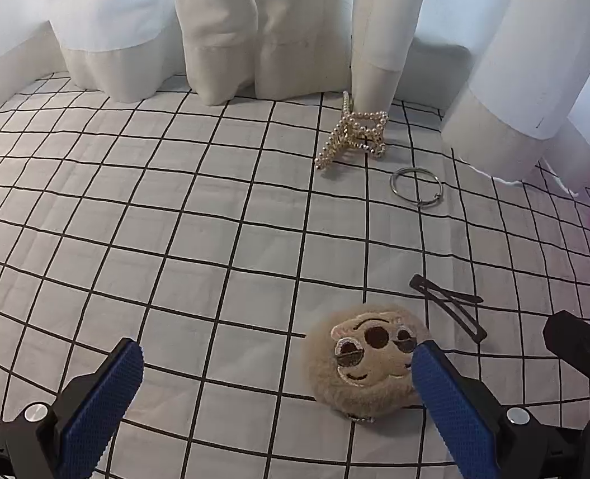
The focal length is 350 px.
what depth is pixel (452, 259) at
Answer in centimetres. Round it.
26 centimetres
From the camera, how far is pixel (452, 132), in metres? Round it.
0.32 metres
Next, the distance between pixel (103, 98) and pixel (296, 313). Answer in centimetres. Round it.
32 centimetres
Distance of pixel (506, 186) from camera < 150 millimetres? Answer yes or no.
no
